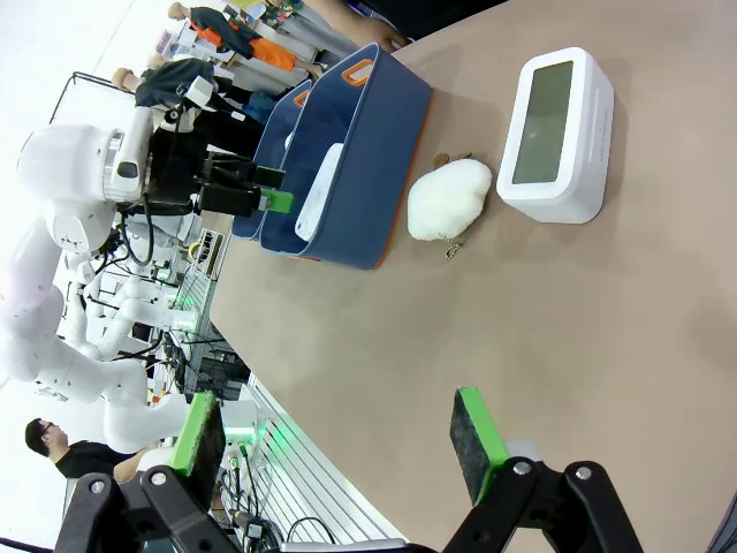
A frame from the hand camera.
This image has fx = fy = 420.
d(the spot at (326,411), the spot at (367,316)) (mm): 135
the spot at (154,156) vs the spot at (326,411) closest: spot at (154,156)
deeper object, the spot at (174,171) vs the spot at (367,316): spot at (367,316)
measured depth of the spot at (164,307) (mm): 2624
the spot at (524,89) camera distance (mm): 300
the spot at (189,144) depth from viewpoint (mm): 403
